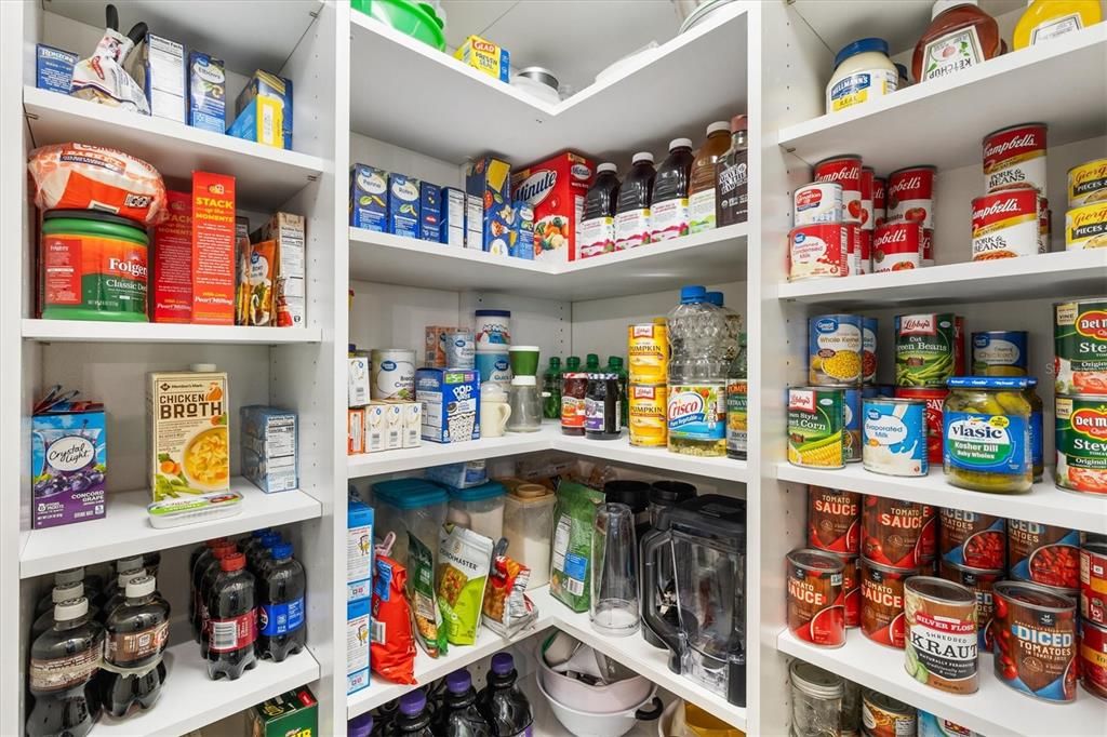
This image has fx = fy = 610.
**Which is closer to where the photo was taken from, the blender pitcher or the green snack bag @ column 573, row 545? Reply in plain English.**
Looks like the blender pitcher.

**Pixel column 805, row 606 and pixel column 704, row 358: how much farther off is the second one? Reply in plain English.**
It's 217 millimeters farther away.

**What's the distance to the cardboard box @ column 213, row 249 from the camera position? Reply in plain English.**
796 millimeters, roughly.

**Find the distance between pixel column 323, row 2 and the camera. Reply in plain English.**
836 millimeters from the camera.

